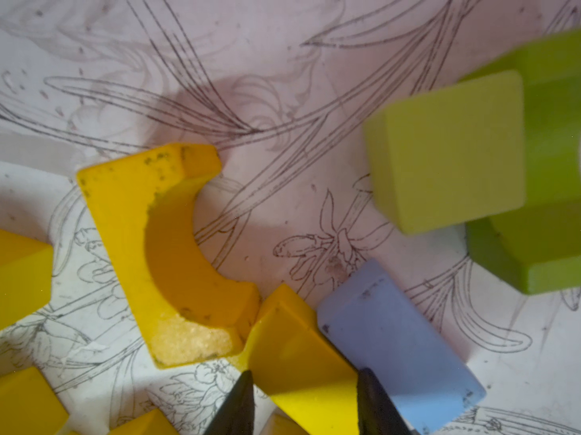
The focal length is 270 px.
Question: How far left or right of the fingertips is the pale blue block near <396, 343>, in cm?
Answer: 3.1 right

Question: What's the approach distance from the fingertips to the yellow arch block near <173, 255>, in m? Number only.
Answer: 0.010

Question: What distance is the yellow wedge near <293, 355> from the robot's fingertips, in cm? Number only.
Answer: 1.2

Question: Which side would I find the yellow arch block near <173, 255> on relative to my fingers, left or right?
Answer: left

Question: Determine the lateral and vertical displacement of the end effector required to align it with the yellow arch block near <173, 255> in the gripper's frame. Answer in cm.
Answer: 4.2 left; 4.4 up

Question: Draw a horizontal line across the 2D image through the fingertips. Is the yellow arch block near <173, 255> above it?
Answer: yes

